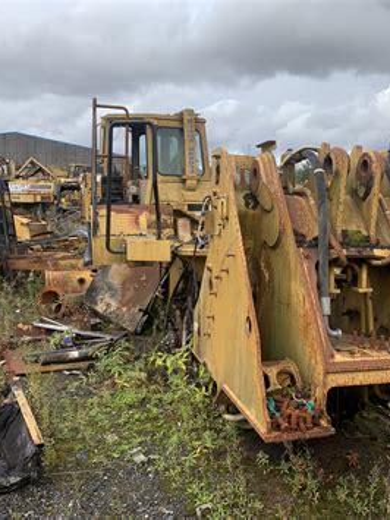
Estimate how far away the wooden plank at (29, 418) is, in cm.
361.3
